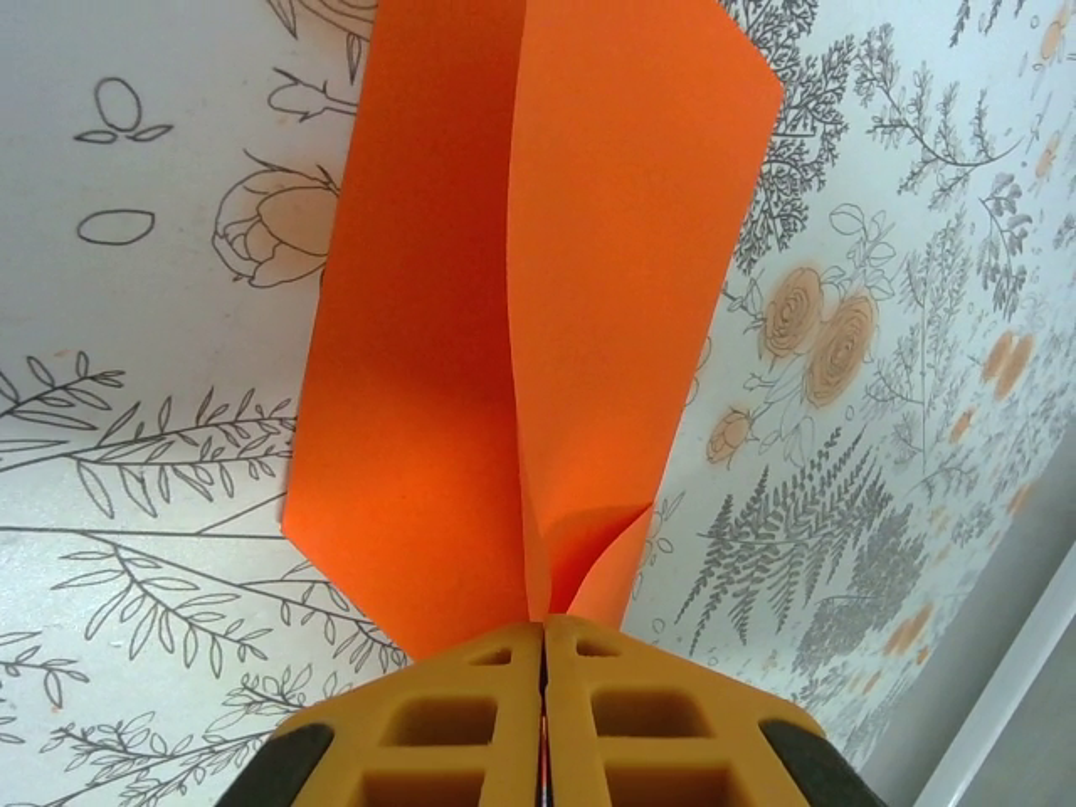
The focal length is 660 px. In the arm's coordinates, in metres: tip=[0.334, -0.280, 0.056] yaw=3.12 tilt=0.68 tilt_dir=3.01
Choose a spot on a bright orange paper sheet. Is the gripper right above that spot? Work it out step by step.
Bright orange paper sheet: at (555, 160)
Going straight down, the gripper lands at: (423, 532)
Gap right in the image ≈ 0.033 m
Gap up in the image ≈ 0.058 m
Image right, in the arm's axes = (cos(yaw), sin(yaw)) = (cos(3.12), sin(3.12)) = (-1.000, 0.022)
Image up, in the arm's axes = (-sin(yaw), cos(yaw)) = (-0.022, -1.000)
Move = gap right × image right + gap up × image up = 0.033 × (-1.000, 0.022) + 0.058 × (-0.022, -1.000) = (-0.034, -0.057) m
New position = tip + move = (0.334, -0.280) + (-0.034, -0.057) = (0.300, -0.337) m
Distance to move = √((-0.034)² + (-0.057)²) = 0.066 m
Lined up (within 0.02 m)? 0.066 ≥ 0.02, so no
